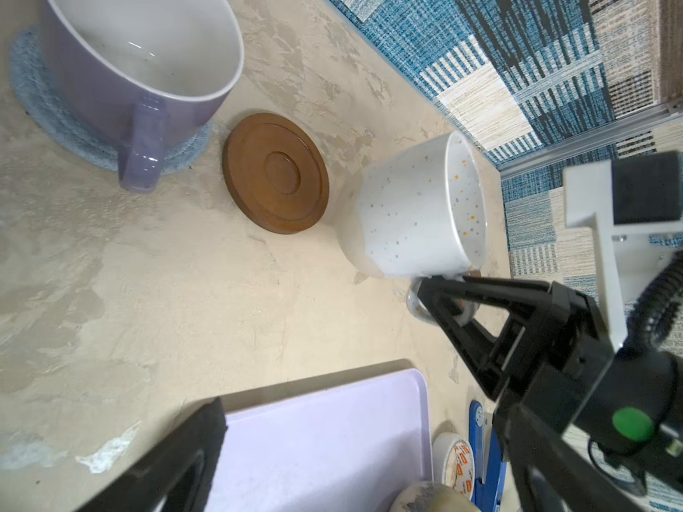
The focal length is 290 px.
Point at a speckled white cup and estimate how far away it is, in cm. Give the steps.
Position in the image: (415, 213)
Endpoints: (396, 155), (425, 276)
Apparent size = √((425 − 396)² + (276 − 155)²) = 124 px
Actual size ≈ 7.9 cm
Distance = focal length × actual size ÷ apparent size = 290 × 7.9 ÷ 124 = 18.5 cm
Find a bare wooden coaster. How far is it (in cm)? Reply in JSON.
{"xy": [276, 173], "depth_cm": 28.4}
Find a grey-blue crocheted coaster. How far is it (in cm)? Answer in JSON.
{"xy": [52, 123], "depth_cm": 17.7}
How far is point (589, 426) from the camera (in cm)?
15.4
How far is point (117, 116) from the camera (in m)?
0.154
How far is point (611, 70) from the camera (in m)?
0.544
